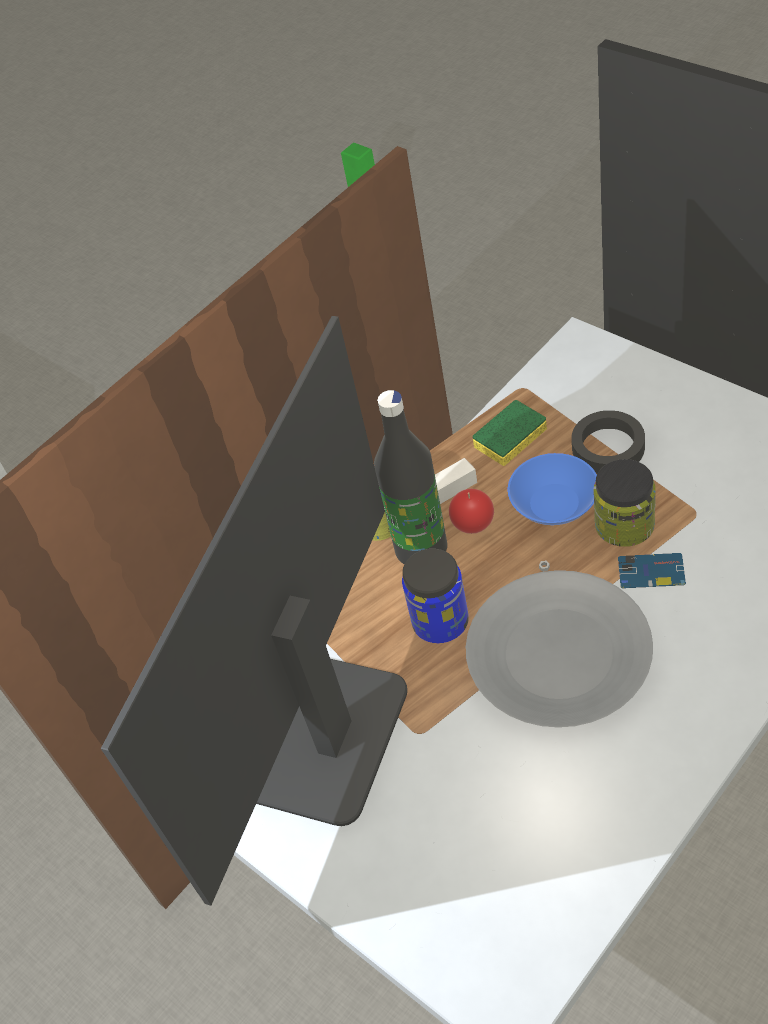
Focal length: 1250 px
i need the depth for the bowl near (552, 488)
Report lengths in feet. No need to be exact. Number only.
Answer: 6
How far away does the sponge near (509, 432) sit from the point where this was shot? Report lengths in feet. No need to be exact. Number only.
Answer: 6
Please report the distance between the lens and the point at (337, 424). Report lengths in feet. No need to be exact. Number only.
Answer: 5
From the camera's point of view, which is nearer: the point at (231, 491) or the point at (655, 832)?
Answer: point at (655, 832)
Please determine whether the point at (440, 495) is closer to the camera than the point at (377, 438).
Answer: yes
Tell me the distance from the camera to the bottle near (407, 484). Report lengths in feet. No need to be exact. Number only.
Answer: 5
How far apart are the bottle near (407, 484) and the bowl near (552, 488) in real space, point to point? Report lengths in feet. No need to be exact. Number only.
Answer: 1
